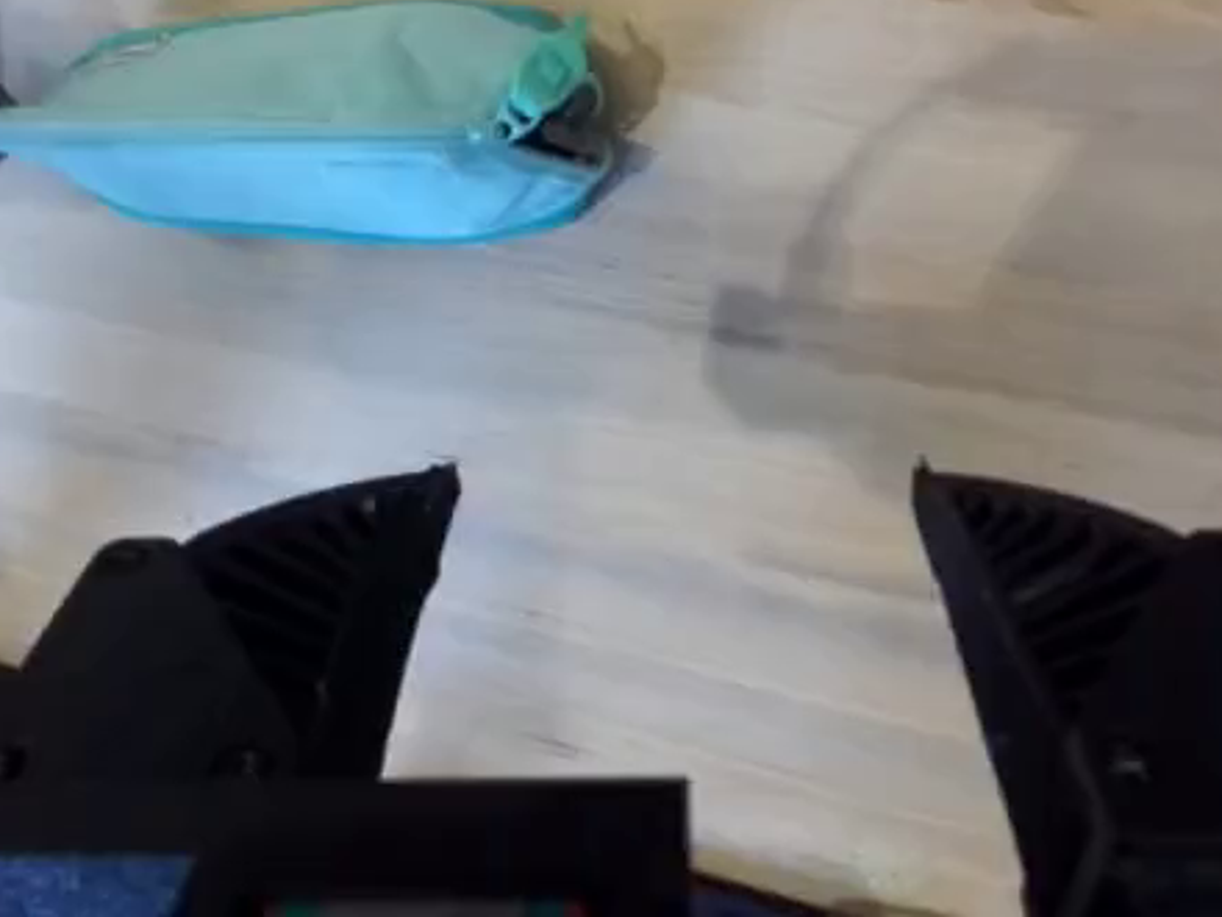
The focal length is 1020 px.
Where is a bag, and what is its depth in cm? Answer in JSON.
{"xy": [306, 123], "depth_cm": 32.3}
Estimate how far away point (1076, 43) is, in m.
0.35
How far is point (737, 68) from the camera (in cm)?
37.6
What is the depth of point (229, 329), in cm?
45.1
